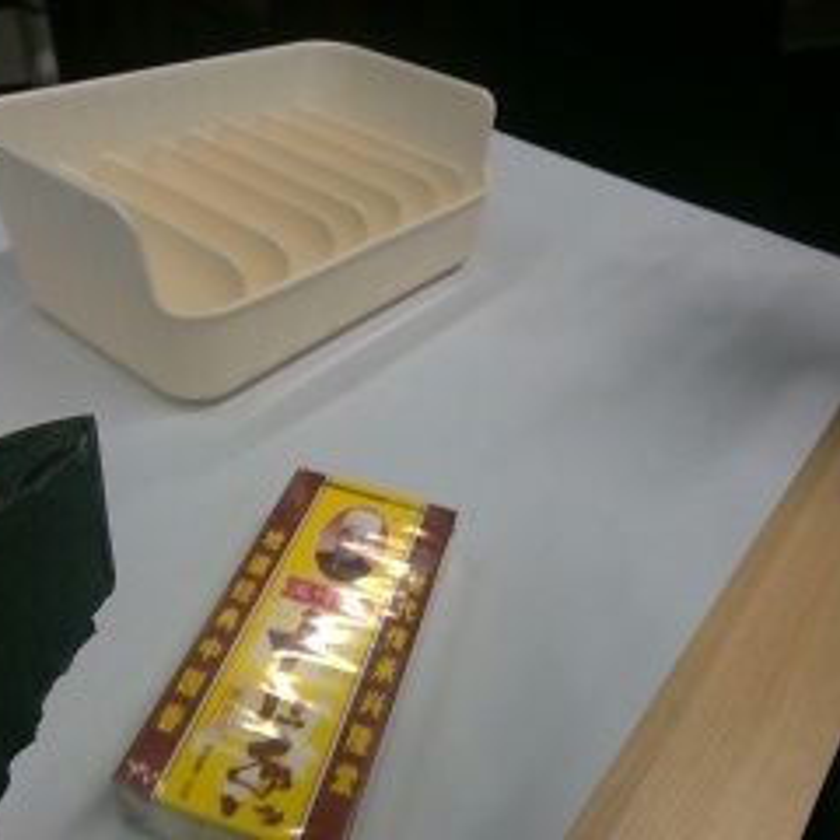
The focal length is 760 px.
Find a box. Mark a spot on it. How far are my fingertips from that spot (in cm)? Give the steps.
Where the fingertips would meet: pixel (474, 471), depth ~ 11.4 cm
Box: pixel (243, 194), depth ~ 35.8 cm
Ahead = object depth - fingertip depth = 35.8 - 11.4 = 24.4 cm
Right of the fingertips ~ -8.8 cm
Down from the fingertips ~ -11.4 cm
Straight-line distance = sqrt(ahead**2 + right**2 + down**2) = sqrt(24.4**2 + (-8.8)**2 + (-11.4)**2) = 28.3 cm
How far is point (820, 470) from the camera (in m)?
0.357
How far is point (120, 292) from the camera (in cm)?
29.5
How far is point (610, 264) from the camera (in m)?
0.475
